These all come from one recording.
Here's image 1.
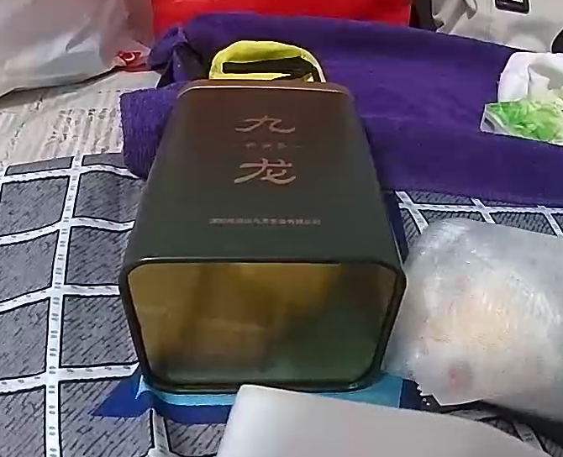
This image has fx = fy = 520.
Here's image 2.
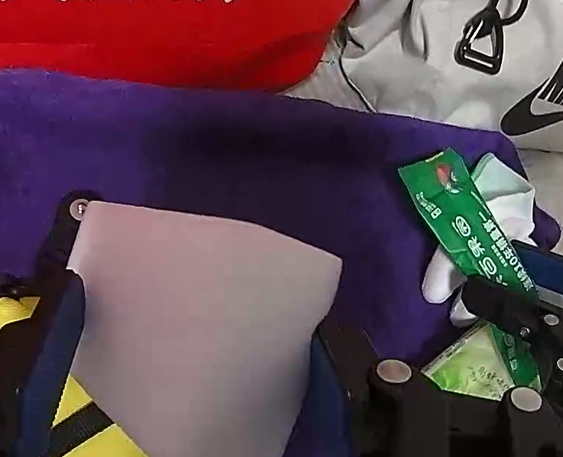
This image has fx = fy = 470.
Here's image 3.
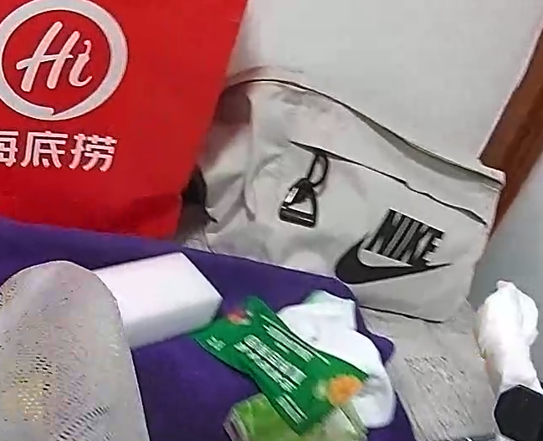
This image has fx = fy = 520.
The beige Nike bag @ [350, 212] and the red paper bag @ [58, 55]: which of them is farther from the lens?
beige Nike bag
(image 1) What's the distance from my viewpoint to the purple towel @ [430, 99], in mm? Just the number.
370
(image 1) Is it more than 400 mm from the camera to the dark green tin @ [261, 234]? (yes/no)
No.
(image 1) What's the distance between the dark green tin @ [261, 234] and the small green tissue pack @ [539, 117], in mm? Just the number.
240
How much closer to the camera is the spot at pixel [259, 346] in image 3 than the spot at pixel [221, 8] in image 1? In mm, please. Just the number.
81
